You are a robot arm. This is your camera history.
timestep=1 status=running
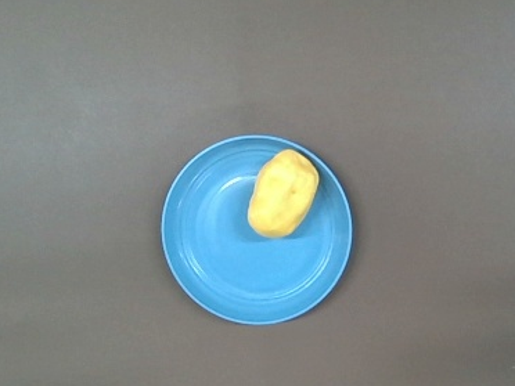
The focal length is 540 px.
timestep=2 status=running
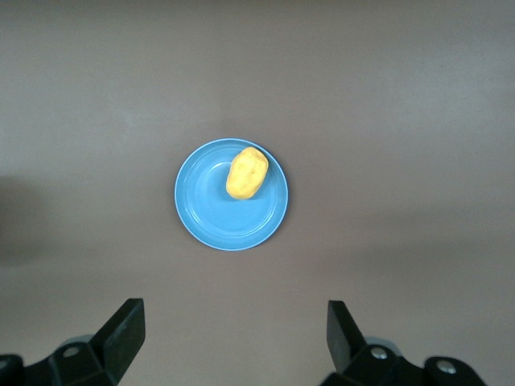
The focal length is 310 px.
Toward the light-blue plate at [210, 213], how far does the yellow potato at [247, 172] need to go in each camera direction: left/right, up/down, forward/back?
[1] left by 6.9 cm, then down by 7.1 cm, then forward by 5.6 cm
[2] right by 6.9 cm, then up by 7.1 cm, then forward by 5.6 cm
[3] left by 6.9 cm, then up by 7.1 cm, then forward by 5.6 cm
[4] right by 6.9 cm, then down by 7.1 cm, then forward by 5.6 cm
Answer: 1
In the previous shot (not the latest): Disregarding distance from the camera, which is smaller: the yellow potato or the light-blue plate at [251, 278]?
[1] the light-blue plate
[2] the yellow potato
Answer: 2
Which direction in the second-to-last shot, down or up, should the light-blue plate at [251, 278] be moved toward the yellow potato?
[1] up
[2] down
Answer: 1
